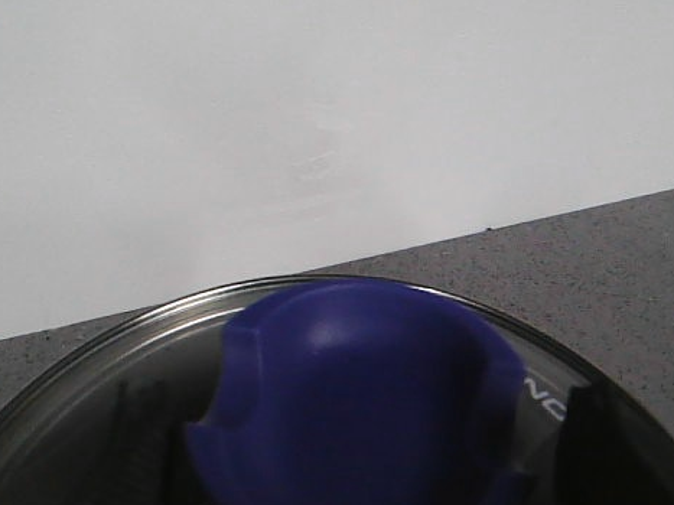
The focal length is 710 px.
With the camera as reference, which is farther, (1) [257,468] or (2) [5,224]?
(2) [5,224]

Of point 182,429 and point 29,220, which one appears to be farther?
point 29,220

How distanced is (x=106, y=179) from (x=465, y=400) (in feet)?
0.901

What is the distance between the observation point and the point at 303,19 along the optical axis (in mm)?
355

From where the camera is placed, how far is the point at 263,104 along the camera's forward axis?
37.2 centimetres

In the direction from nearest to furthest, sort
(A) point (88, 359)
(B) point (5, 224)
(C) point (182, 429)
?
1. (C) point (182, 429)
2. (A) point (88, 359)
3. (B) point (5, 224)

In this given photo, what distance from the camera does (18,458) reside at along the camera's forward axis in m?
0.172

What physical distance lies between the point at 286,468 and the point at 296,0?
27.6 cm

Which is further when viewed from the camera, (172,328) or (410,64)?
(410,64)

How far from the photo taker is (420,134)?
42.6 centimetres

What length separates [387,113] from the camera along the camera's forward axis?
0.407 m

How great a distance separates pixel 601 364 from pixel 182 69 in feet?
0.915

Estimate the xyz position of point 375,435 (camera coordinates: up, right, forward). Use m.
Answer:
(-0.033, 0.007, 0.131)

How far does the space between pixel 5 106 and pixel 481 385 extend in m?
0.273

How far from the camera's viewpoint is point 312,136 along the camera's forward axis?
395 mm

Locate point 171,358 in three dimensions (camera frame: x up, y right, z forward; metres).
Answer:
(-0.029, -0.046, 0.201)

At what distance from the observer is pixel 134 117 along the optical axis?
348 mm

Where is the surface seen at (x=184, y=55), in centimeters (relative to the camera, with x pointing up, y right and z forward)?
(9.4, -7.2, 34.1)

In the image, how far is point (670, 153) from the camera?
53.8cm

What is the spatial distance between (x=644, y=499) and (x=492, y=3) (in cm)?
35.7

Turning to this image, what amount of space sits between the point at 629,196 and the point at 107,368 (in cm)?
46.7

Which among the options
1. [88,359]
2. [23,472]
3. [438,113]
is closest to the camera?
[23,472]

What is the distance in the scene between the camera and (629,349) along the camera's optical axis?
417 mm
